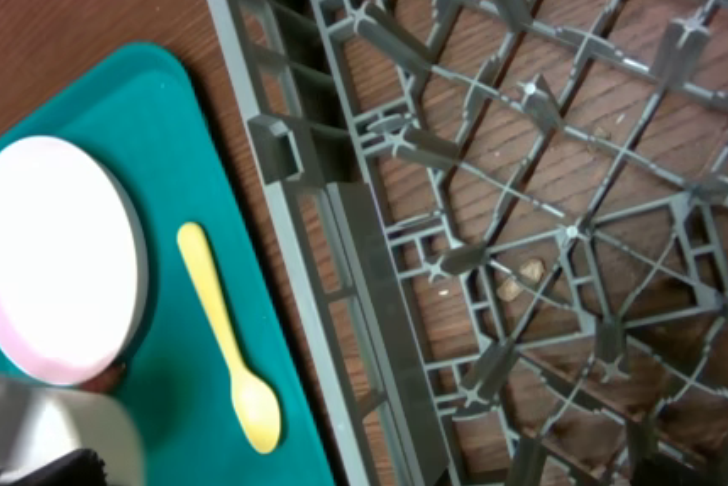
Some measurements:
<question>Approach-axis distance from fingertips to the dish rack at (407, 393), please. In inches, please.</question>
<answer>6.1</answer>
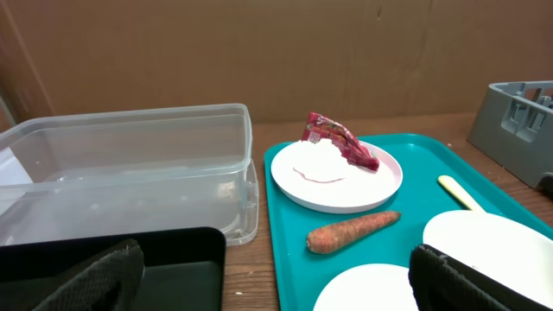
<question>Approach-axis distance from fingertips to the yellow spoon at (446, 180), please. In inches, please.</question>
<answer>10.2</answer>
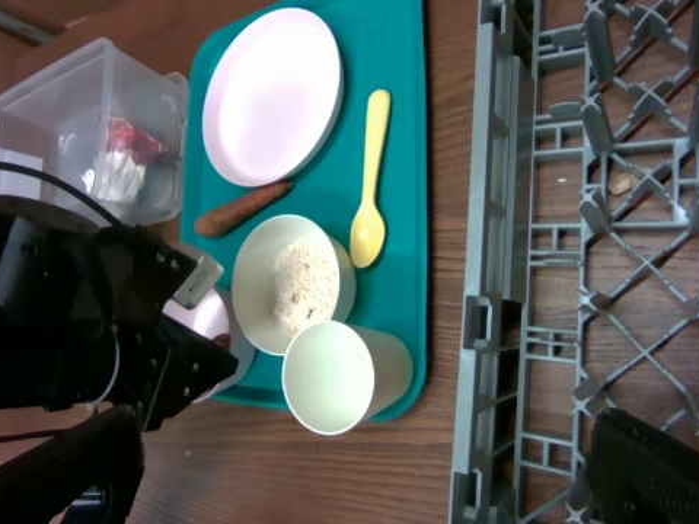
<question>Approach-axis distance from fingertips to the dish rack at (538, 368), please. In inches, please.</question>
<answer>7.7</answer>
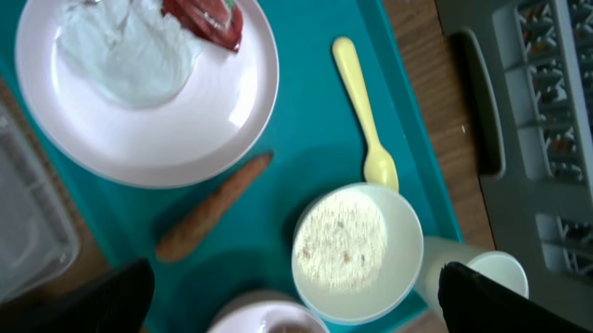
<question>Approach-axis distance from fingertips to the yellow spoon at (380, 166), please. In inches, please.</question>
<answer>7.5</answer>
